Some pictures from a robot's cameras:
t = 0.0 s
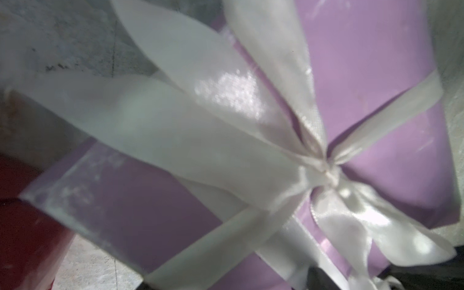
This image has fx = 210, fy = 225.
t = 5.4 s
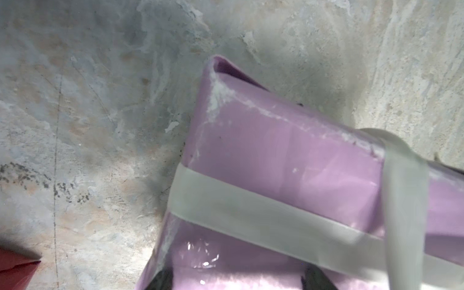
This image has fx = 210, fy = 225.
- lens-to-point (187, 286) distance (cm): 9
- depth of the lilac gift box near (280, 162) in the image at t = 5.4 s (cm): 8
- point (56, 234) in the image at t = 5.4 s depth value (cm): 15
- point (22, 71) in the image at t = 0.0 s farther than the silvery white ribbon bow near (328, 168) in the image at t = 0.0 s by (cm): 4
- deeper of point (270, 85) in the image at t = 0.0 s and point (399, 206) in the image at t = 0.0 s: point (399, 206) in the image at t = 0.0 s
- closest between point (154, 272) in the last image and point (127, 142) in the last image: point (154, 272) in the last image
